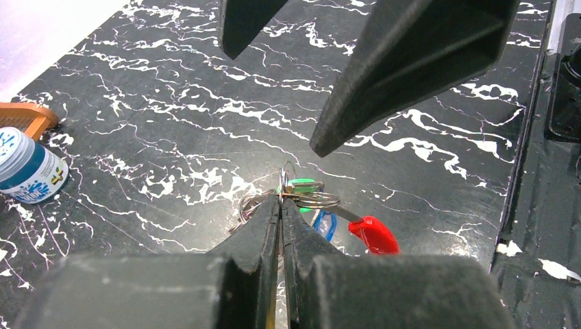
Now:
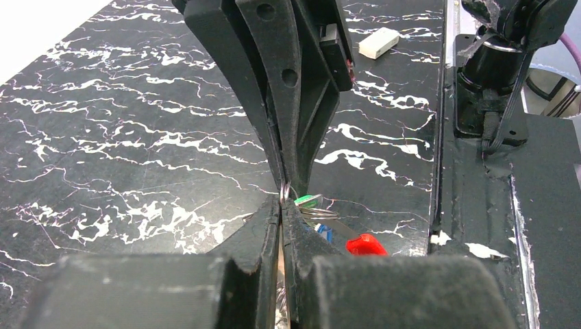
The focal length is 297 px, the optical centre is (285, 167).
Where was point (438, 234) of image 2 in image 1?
[507, 243]
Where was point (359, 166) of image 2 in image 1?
[426, 158]
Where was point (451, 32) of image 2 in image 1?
[562, 10]
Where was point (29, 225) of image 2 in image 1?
[106, 174]
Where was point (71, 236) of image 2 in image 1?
[140, 191]
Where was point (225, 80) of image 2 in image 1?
[291, 50]
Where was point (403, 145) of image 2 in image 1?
[479, 141]
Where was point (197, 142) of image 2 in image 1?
[259, 113]
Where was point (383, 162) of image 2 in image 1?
[454, 157]
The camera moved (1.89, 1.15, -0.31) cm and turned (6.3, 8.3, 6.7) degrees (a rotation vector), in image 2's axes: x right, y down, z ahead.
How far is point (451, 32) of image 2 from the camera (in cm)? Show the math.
In image 1: (562, 10)
Lens distortion: small
With the camera's turn undone = (562, 10) rotated by (-6.3, -8.3, -6.7) degrees = (465, 40)
Disparity in x = 465 - 451 = 14 px
Pixels from centre = 465 - 285 = 180 px
Depth = (focal length * move right - pixels from centre * move ahead) / disparity = (297 * 1.89 - 180 * (-0.31)) / 14 = (561.33 - (-55.8)) / 14 = 617.13 / 14 = 44.1 cm
